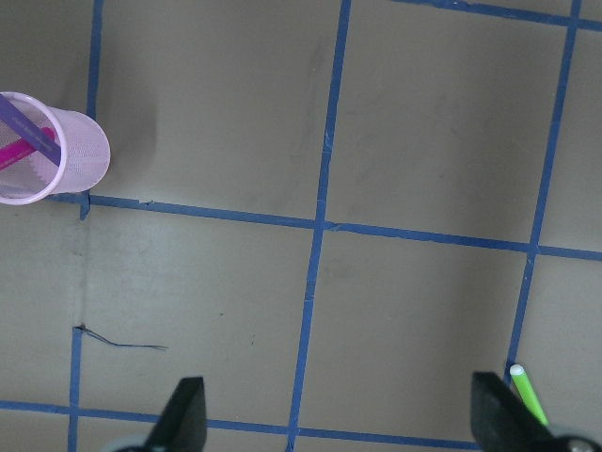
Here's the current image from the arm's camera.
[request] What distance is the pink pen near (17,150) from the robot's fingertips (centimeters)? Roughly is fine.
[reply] Close to 36 cm.
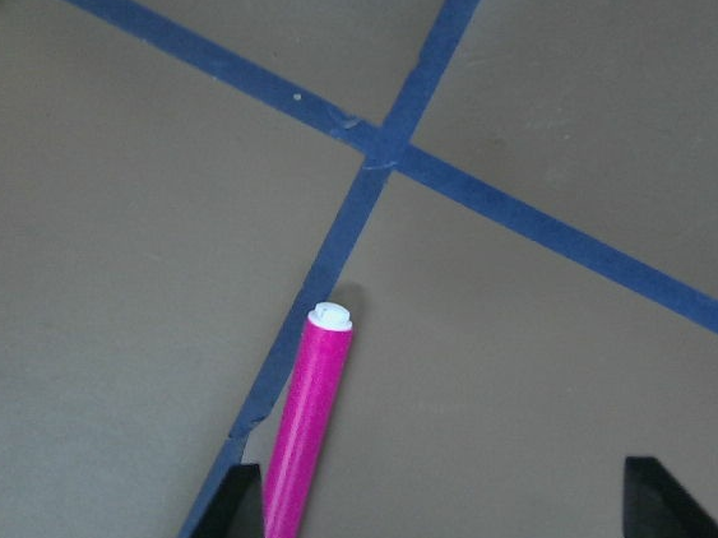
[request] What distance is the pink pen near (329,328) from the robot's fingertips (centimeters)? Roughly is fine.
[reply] Close to 6 cm.
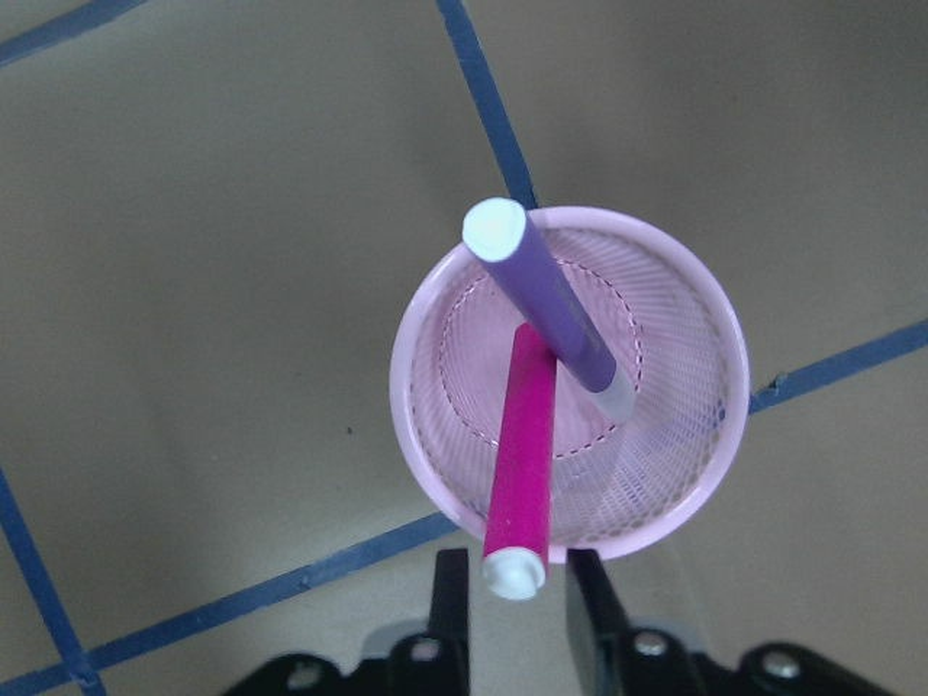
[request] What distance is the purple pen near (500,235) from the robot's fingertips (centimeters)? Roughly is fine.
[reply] Close to 8 cm.
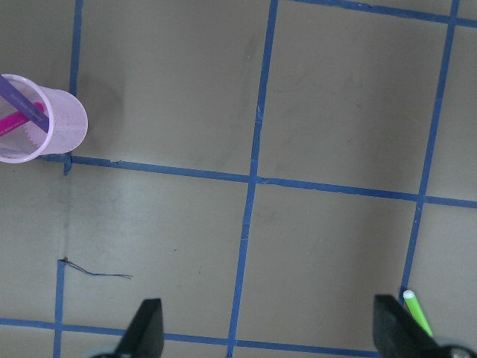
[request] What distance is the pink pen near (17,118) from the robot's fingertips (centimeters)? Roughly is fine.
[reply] Close to 36 cm.
